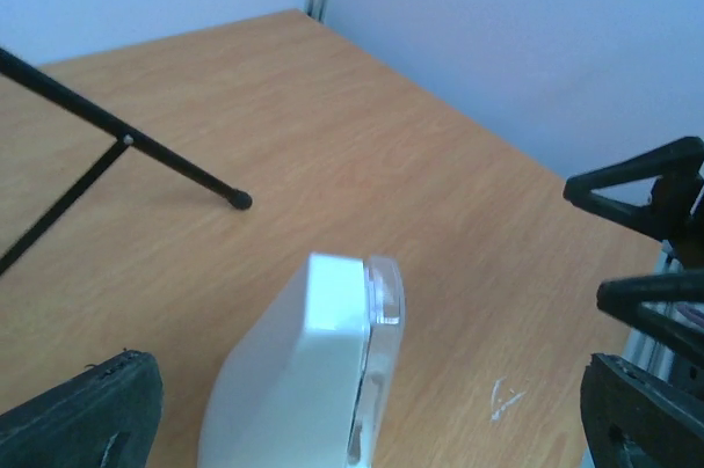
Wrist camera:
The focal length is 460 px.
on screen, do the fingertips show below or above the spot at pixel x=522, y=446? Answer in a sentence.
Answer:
The fingertips appear above the spot at pixel x=522, y=446 in the picture.
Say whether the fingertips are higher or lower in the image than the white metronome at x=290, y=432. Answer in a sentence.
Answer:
The fingertips are higher in the image.
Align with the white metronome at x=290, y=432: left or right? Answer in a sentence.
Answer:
To center on the white metronome at x=290, y=432, the arm must translate left.
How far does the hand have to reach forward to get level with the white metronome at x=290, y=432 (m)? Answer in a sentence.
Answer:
Projected onto the approach axis, the distance from the fingertips to the white metronome at x=290, y=432 comes to 0.08 metres.
